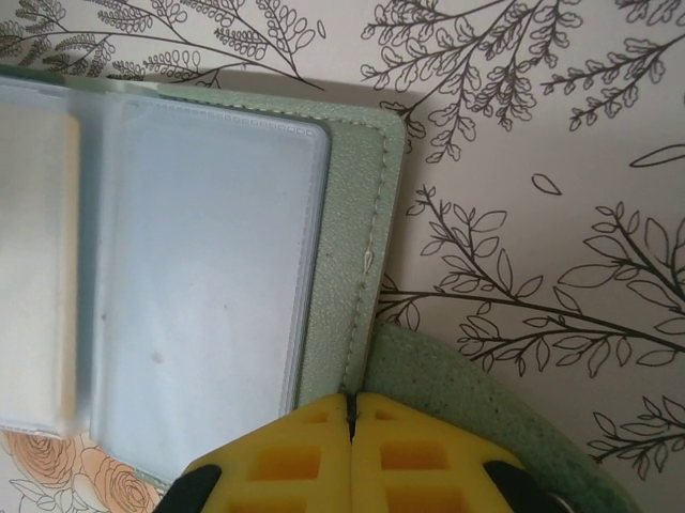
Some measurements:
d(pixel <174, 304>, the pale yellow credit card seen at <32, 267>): 4.5cm.
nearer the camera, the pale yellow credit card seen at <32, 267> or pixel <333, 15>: Pixel <333, 15>.
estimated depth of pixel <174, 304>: 10.3cm.
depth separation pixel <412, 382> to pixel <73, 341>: 2.9cm.
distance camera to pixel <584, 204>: 7.3cm.
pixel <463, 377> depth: 8.3cm.
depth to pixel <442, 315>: 8.5cm.
